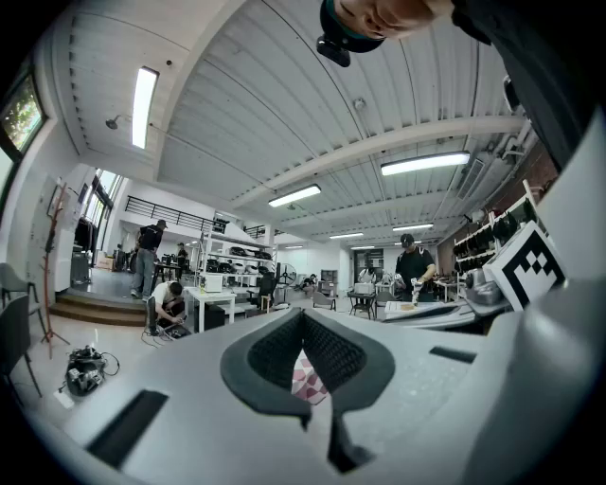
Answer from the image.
Along the viewing direction, how far away is the point at (397, 178)? Report lengths in metres.
2.32

Along the viewing direction, how far away is the point at (210, 181)? Report lengths in metres.
2.64

Along the viewing direction, how far away is the point at (349, 218)? Report lengths in metres.
4.43

